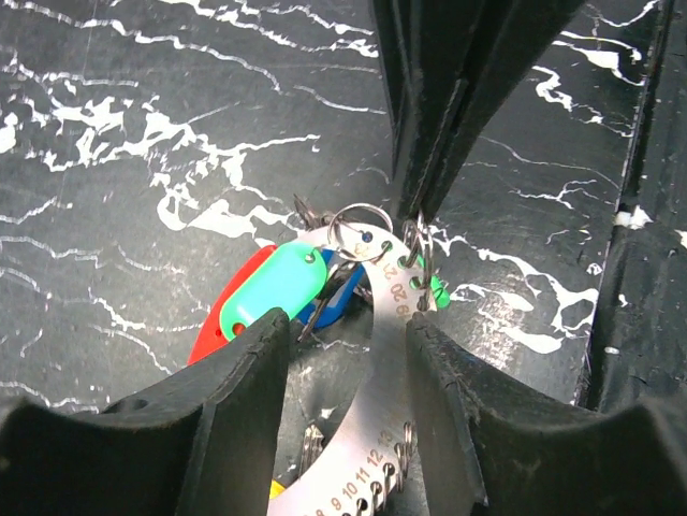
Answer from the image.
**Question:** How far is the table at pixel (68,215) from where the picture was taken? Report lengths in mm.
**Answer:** 235 mm

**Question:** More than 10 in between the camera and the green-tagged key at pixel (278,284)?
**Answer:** No

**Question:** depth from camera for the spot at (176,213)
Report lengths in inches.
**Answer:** 9.2 in

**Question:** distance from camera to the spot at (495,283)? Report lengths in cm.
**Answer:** 21.7 cm

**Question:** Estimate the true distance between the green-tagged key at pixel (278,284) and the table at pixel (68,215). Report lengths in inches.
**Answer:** 5.4 in

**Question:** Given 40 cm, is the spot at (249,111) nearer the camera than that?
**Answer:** Yes

